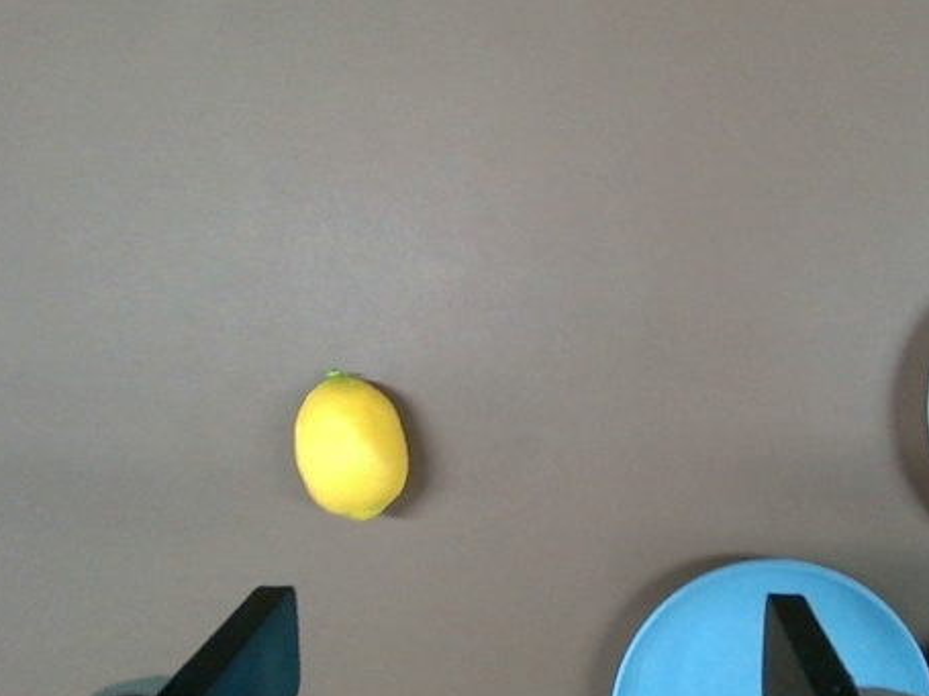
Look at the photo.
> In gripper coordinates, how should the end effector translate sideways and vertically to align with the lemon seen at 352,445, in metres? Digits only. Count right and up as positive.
[-0.117, -0.024]
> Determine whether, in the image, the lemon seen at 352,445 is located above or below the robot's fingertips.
above
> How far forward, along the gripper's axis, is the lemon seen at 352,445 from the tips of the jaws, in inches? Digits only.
10.7
